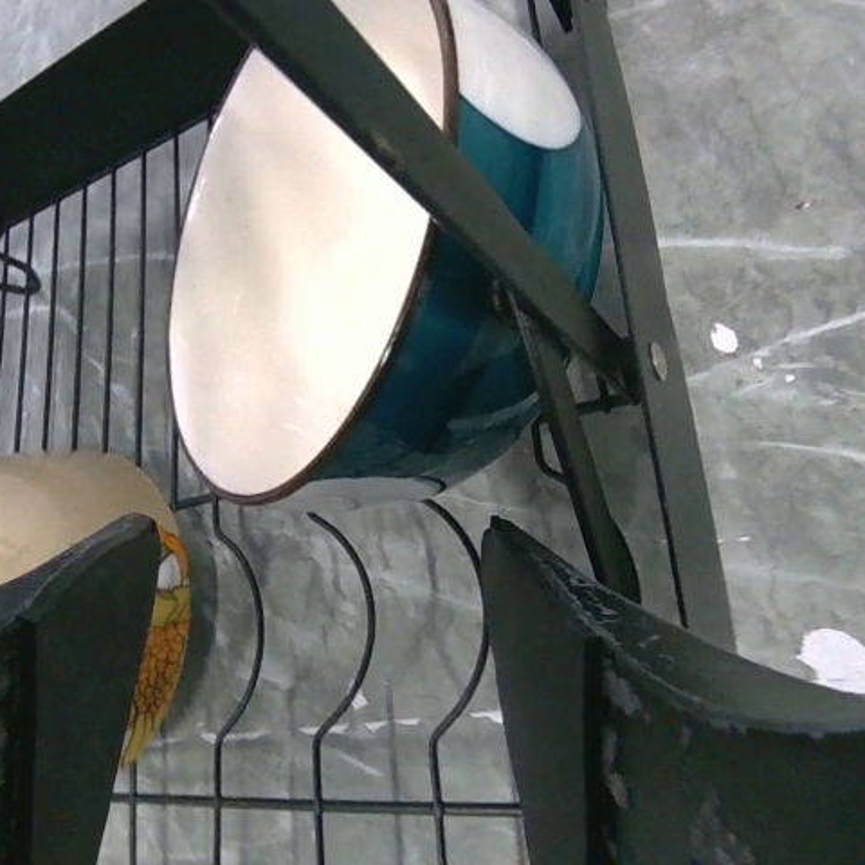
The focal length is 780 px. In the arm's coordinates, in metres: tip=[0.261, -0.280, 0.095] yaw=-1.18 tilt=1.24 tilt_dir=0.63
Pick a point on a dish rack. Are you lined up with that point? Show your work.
Dish rack: pixel (15, 296)
Spot straight below the gripper: (502, 569)
Gap right in the picture ≈ -0.238 m
Gap up in the picture ≈ 0.141 m
Picture right, in the arm's axes = (cos(yaw), sin(yaw)) = (cos(-1.18), sin(-1.18)) = (0.381, -0.925)
Picture up, in the arm's axes = (-sin(yaw), cos(yaw)) = (0.925, 0.381)
Move = gap right · picture right + gap up · picture up = -0.238 · (0.381, -0.925) + 0.141 · (0.925, 0.381) = (0.040, 0.274) m
Goal = tip + move = (0.261, -0.280) + (0.040, 0.274) = (0.301, -0.006) m
Length of the move = √(0.040² + 0.274²) = 0.277 m
Lined up (within 0.02 m)? 0.277 ≥ 0.02, so no
